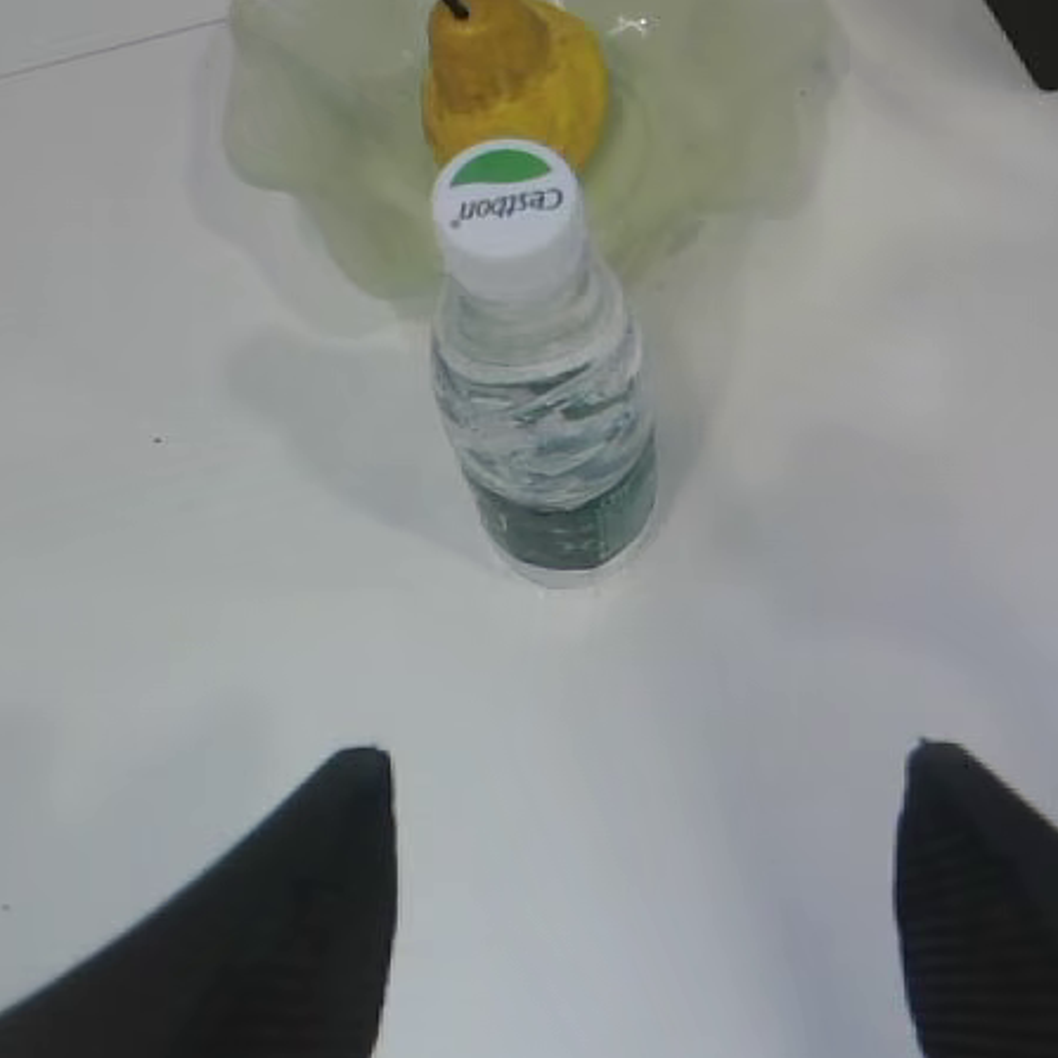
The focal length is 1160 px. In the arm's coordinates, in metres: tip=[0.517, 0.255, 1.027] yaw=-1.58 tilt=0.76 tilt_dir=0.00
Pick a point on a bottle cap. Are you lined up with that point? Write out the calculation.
Bottle cap: pixel (510, 211)
Where the gripper would land if lowered straight down: (644, 945)
Gap right in the picture ≈ -0.028 m
Gap up in the picture ≈ 0.134 m
Picture right, in the arm's axes = (cos(yaw), sin(yaw)) = (cos(-1.58), sin(-1.58)) = (-0.009, -1.000)
Picture up, in the arm's axes = (-sin(yaw), cos(yaw)) = (1.000, -0.009)
Move = gap right · picture right + gap up · picture up = -0.028 · (-0.009, -1.000) + 0.134 · (1.000, -0.009) = (0.134, 0.027) m
Goal = tip + move = (0.517, 0.255) + (0.134, 0.027) = (0.651, 0.282) m
Length of the move = √(0.134² + 0.027²) = 0.137 m
Lined up (within 0.02 m)? 0.137 ≥ 0.02, so no
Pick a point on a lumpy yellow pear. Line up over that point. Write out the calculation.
Lumpy yellow pear: pixel (514, 62)
Where the gripper would land if lowered straight down: (644, 945)
Gap right in the picture ≈ -0.045 m
Gap up in the picture ≈ 0.277 m
Picture right, in the arm's axes = (cos(yaw), sin(yaw)) = (cos(-1.58), sin(-1.58)) = (-0.009, -1.000)
Picture up, in the arm's axes = (-sin(yaw), cos(yaw)) = (1.000, -0.009)
Move = gap right · picture right + gap up · picture up = -0.045 · (-0.009, -1.000) + 0.277 · (1.000, -0.009) = (0.277, 0.043) m
Goal = tip + move = (0.517, 0.255) + (0.277, 0.043) = (0.794, 0.298) m
Length of the move = √(0.277² + 0.043²) = 0.280 m
Lined up before moving (within 0.02 m)? 0.280 ≥ 0.02, so no
